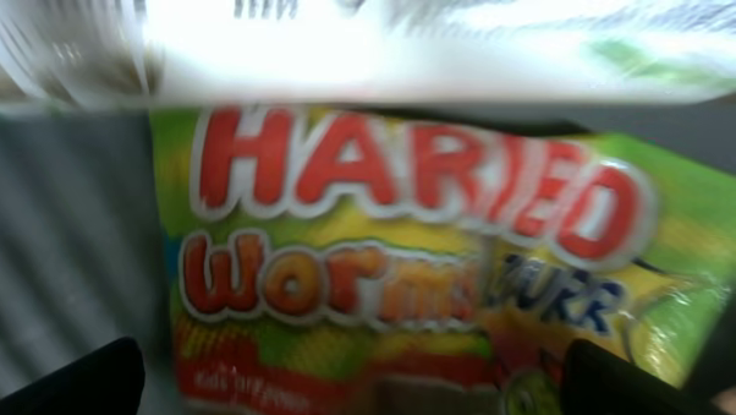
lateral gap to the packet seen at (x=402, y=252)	right 0.6 inches
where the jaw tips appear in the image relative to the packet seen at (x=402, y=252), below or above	below
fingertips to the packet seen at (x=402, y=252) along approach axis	0.6 inches
